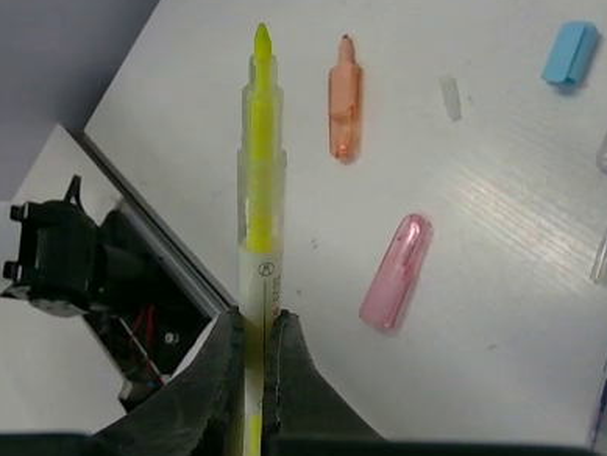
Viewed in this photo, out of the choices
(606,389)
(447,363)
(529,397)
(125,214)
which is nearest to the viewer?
(606,389)

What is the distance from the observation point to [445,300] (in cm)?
41.8

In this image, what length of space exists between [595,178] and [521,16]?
0.136m

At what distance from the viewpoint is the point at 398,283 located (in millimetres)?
432

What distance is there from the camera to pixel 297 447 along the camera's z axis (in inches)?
1.32

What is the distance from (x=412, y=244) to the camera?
0.437 metres

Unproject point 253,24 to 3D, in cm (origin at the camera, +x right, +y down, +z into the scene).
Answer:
(-5.0, -20.1, 61.1)

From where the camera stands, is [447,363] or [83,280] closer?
[447,363]

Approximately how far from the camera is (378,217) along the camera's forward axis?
467 mm

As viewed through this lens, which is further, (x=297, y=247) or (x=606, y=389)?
(x=297, y=247)

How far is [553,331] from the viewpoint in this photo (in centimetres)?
37.2

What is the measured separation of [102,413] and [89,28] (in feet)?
1.480

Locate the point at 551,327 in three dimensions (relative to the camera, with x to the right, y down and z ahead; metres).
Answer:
(0.151, 0.061, 0.374)

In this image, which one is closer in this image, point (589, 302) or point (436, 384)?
point (589, 302)

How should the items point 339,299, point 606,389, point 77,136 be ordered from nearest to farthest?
point 606,389, point 339,299, point 77,136

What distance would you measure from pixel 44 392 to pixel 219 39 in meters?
0.424

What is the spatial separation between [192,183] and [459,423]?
0.342m

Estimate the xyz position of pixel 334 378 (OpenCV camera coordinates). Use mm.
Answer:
(23, 112, 453)

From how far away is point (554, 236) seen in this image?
15.23 inches

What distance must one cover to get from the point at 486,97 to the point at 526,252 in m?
0.118

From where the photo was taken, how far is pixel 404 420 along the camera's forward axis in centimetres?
41.2

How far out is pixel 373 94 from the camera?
501 millimetres

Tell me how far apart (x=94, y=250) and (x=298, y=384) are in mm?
455
